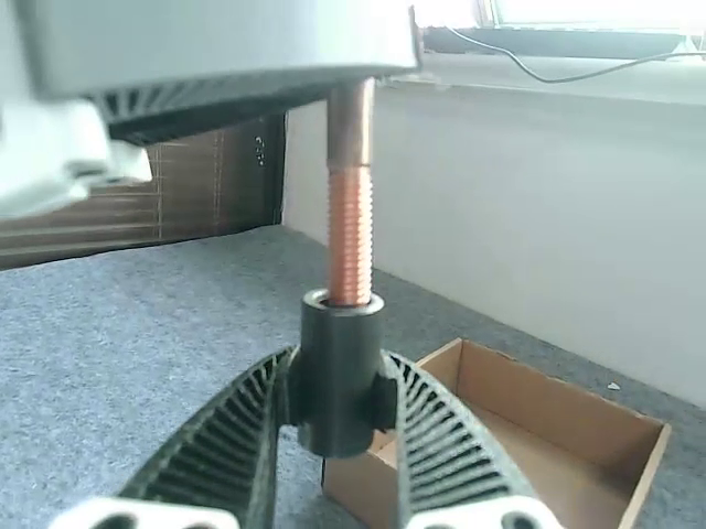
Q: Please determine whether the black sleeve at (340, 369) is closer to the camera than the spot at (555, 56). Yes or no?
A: Yes.
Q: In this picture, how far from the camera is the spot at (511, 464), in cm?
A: 8.5 centimetres.
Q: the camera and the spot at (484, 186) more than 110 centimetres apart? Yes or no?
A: No.
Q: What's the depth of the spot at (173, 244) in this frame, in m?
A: 0.706 metres.
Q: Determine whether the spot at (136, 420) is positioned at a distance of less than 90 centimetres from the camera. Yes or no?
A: Yes.
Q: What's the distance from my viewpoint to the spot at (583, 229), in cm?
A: 46.2 centimetres.
